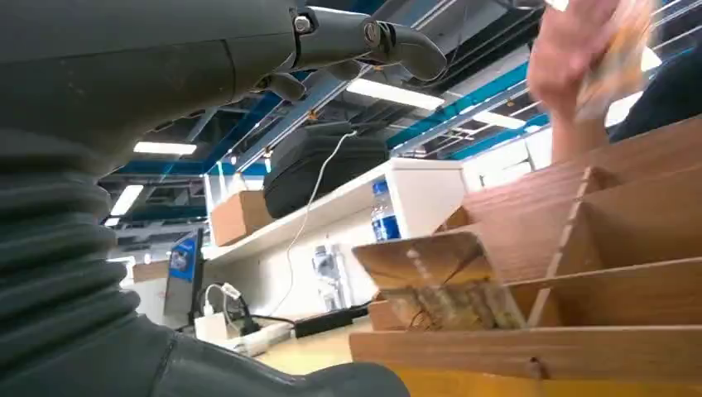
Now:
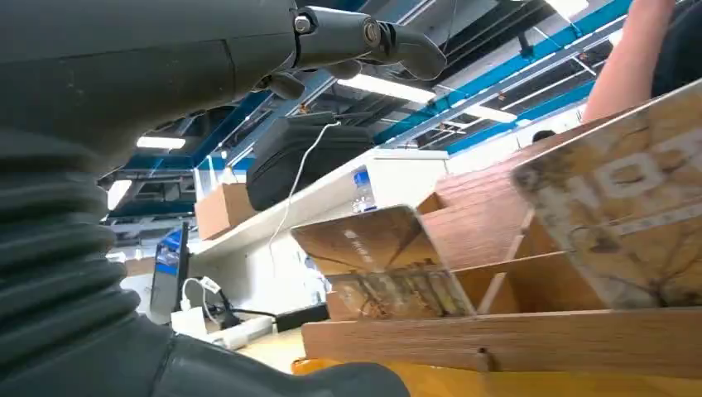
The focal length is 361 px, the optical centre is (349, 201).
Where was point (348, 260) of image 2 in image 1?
[406, 276]
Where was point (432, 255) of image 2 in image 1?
[490, 273]
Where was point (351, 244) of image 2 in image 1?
[411, 262]
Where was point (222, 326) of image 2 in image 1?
[242, 332]
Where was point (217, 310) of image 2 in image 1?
[236, 316]
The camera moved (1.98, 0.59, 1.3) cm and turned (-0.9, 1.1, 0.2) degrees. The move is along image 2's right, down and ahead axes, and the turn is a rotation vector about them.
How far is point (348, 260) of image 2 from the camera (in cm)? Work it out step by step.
Match in image 1: (406, 276)
Lens distortion: small
With the camera's turn undone = (406, 276) rotated by (0.9, -1.1, -0.2) degrees = (399, 270)
Disparity in x = 399 - 348 = 51 px
Pixels from centre = 399 - 349 = 50 px
Depth = (focal length * move right - pixels from centre * move ahead) / disparity = (361 * 1.98 - 50 * 1.3) / 51 = (714.78 - 65) / 51 = 649.78 / 51 = 12.7 cm
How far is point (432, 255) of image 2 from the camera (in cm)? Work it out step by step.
Match in image 1: (490, 273)
Lens distortion: small
With the camera's turn undone = (490, 273) rotated by (0.9, -1.1, -0.2) degrees = (482, 266)
Disparity in x = 482 - 432 = 50 px
Pixels from centre = 482 - 349 = 133 px
Depth = (focal length * move right - pixels from centre * move ahead) / disparity = (361 * 1.98 - 133 * 1.3) / 50 = (714.78 - 172.9) / 50 = 541.88 / 50 = 10.8 cm
